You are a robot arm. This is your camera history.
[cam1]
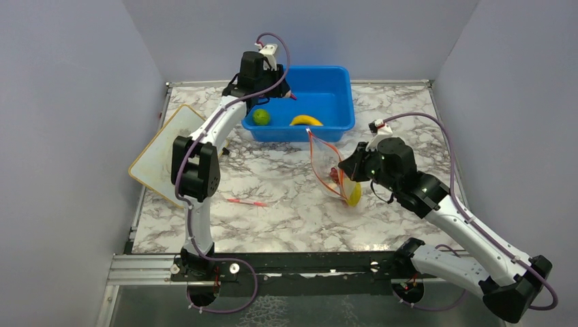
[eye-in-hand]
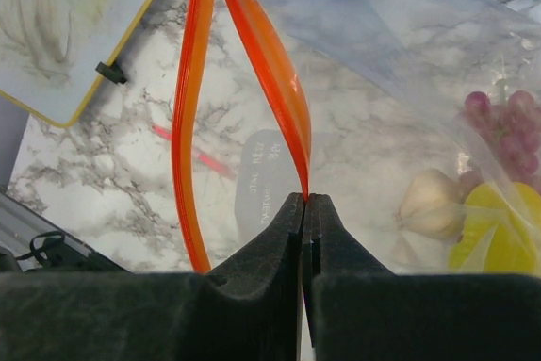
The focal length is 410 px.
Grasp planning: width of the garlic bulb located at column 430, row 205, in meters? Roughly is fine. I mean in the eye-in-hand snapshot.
0.05m
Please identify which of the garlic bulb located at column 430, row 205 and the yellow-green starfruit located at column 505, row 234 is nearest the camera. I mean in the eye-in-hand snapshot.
It looks like the yellow-green starfruit is nearer.
